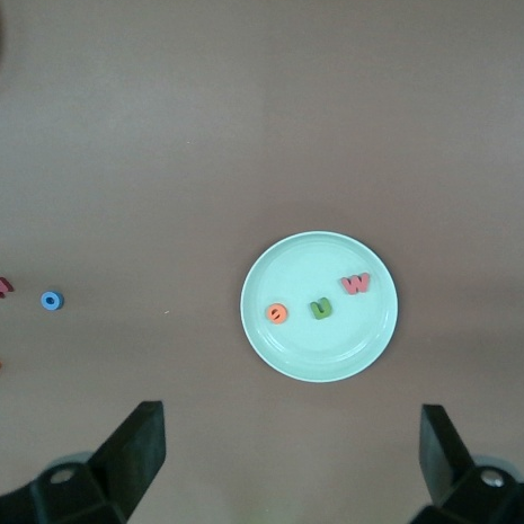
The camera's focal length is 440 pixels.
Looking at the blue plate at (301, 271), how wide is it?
19.7 cm
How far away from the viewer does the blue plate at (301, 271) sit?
55.9 cm
